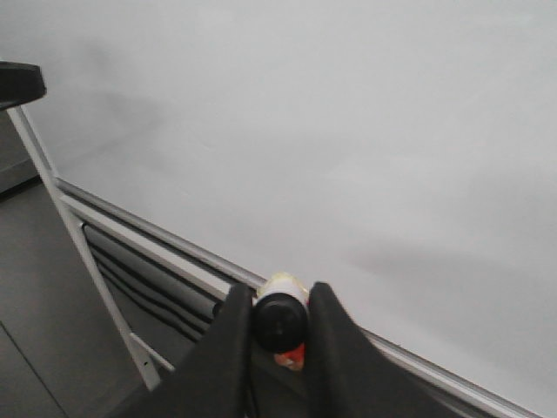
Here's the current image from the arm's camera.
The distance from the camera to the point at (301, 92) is 10.9 inches.
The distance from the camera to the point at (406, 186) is 10.2 inches.
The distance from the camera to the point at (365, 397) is 2.5 inches.
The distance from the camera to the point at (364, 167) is 10.8 inches.
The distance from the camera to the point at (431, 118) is 9.0 inches.
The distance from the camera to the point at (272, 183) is 13.6 inches.
